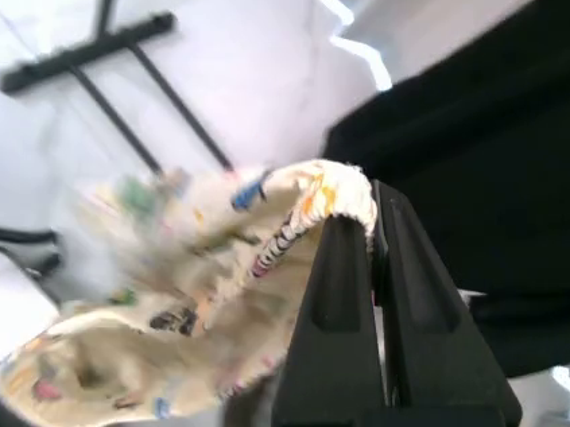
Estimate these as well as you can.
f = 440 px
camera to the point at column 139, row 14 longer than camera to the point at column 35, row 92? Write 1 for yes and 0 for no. 1
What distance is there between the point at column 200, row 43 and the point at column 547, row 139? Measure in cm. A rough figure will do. 92 centimeters.
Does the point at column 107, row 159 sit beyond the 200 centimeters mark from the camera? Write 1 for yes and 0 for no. 0
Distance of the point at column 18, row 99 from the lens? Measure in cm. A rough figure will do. 89 centimeters.
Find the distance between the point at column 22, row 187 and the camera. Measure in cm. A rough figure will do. 86 centimeters.
